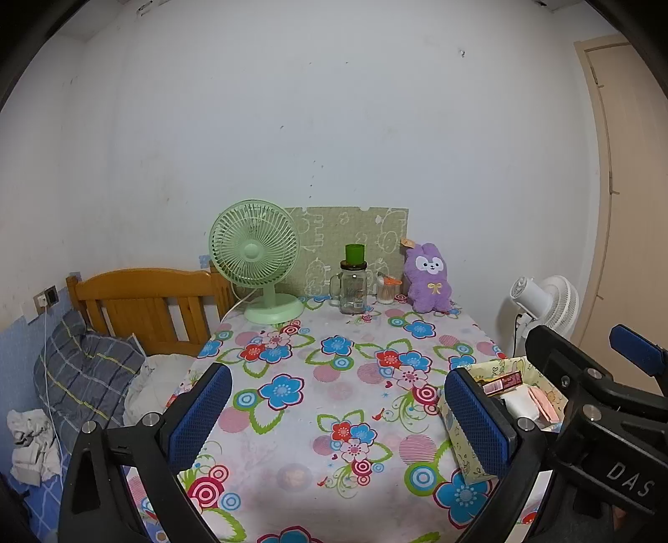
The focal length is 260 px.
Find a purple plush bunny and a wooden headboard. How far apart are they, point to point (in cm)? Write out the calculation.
Purple plush bunny: at (430, 280), depth: about 70.9 cm
Wooden headboard: at (146, 305), depth: about 79.2 cm
Gap across the image: about 100.4 cm
Depth gap = 79.2 - 70.9 = 8.3 cm
Distance = sqrt(gap across the image^2 + depth gap^2) = sqrt(100.4^2 + 8.3^2) = 100.7 cm
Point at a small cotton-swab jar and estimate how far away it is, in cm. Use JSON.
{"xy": [387, 288], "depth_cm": 75.4}
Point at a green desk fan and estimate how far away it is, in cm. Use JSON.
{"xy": [255, 259], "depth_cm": 55.7}
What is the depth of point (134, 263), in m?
0.758
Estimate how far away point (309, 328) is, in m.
0.647
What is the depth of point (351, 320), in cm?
68.7
